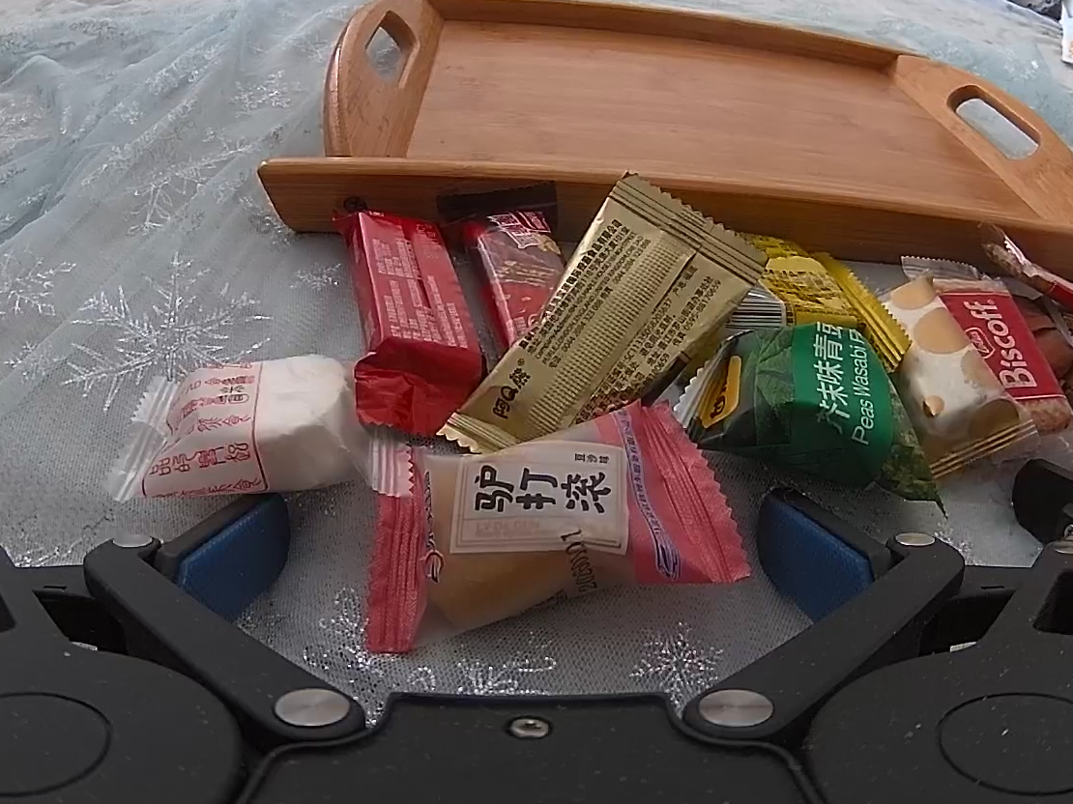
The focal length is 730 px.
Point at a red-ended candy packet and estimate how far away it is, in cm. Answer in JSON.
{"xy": [605, 502], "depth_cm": 12.6}
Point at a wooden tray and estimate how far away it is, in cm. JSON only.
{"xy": [835, 144], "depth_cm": 31.6}
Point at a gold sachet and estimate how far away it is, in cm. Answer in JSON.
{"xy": [653, 279], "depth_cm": 16.5}
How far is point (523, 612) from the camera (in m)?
0.128
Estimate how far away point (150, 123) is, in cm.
27.1
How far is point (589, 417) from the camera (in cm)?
15.8
